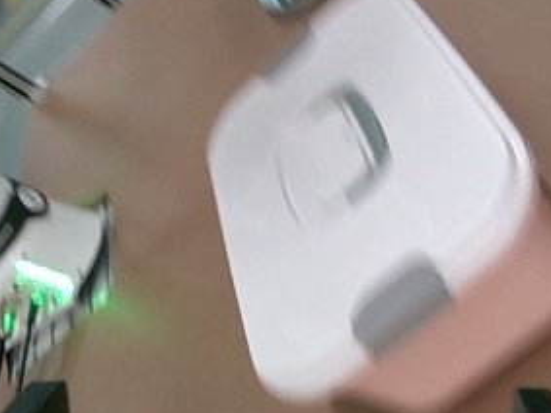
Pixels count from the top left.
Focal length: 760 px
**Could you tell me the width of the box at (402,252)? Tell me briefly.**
It measures about 0.23 m.

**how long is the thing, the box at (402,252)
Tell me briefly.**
I'd put the box at (402,252) at 0.33 m.

